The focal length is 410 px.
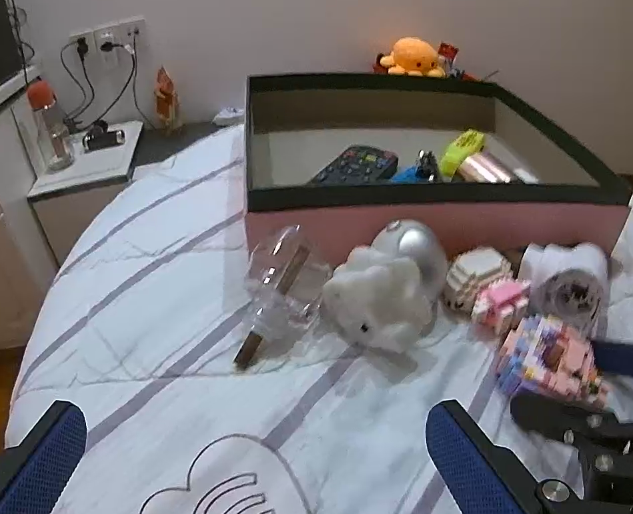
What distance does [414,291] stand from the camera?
18.3 centimetres

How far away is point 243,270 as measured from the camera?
237 millimetres

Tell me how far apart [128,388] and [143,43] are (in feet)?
4.030

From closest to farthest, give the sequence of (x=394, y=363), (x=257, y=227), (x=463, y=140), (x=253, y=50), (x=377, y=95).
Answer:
(x=394, y=363)
(x=257, y=227)
(x=463, y=140)
(x=377, y=95)
(x=253, y=50)

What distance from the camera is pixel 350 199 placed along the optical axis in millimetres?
214

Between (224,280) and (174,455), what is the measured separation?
108mm

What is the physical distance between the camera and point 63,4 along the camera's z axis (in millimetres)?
895

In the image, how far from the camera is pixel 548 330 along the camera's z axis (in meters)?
0.182

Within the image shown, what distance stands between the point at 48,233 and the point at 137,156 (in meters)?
0.339

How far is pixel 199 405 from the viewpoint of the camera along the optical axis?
0.167 m

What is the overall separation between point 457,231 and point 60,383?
0.232 meters

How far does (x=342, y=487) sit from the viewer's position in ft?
0.461

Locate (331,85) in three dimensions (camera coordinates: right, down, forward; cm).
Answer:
(2.0, -17.2, 39.0)

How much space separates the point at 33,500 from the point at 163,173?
0.312 m

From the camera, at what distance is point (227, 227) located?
0.271m

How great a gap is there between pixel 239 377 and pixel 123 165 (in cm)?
96.0

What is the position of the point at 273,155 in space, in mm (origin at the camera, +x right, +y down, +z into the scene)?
(-36, -89, 353)

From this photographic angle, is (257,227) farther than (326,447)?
Yes

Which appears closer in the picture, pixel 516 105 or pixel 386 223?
pixel 386 223

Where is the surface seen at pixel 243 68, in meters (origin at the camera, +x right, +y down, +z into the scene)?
(-0.213, -0.609, 1.208)

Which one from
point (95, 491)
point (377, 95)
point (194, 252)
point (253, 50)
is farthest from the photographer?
point (253, 50)

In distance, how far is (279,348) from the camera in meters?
0.194

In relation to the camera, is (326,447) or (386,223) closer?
(326,447)
